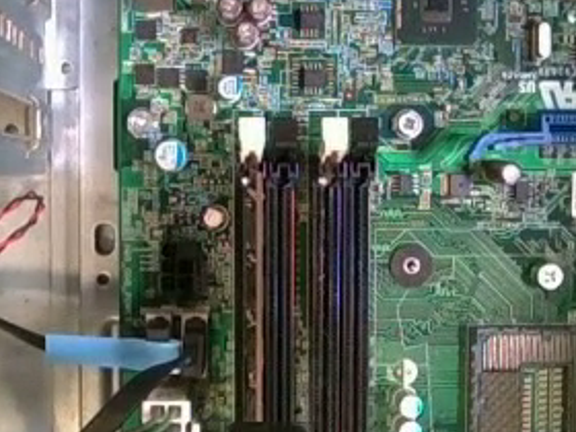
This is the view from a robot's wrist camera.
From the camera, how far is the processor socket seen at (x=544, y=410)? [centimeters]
Estimated at 23.8 cm.
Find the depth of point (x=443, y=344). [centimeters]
Looks like 23.4 cm.
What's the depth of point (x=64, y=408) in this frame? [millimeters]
231 mm from the camera.
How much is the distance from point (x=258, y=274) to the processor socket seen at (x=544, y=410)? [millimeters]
About 91 mm apart.
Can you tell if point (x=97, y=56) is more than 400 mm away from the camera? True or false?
False.
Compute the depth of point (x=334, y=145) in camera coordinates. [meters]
I'd estimate 0.206 m.
